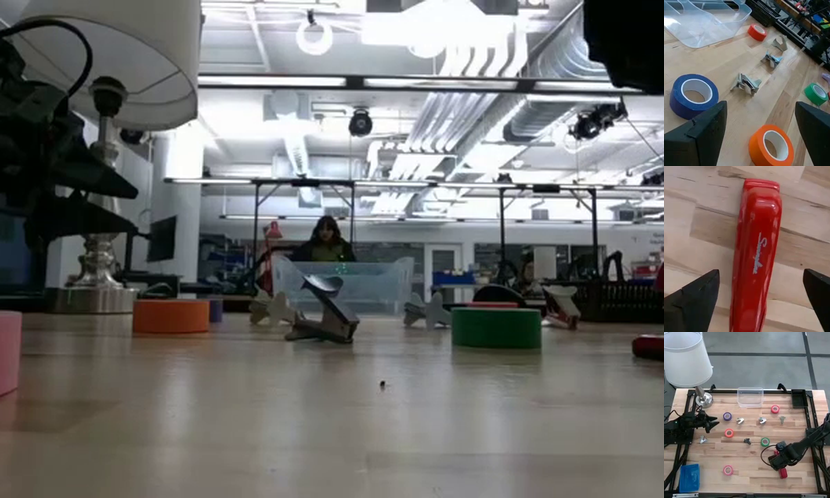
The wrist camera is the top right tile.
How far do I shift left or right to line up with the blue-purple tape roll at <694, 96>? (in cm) Left by 9.2cm
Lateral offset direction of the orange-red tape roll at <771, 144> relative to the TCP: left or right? Right
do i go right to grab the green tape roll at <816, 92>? Yes
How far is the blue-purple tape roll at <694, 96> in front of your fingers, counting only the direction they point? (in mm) ~108mm
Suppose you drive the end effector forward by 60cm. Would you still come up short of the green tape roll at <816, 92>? No
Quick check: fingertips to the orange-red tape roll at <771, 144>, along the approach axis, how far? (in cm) ~9.2cm
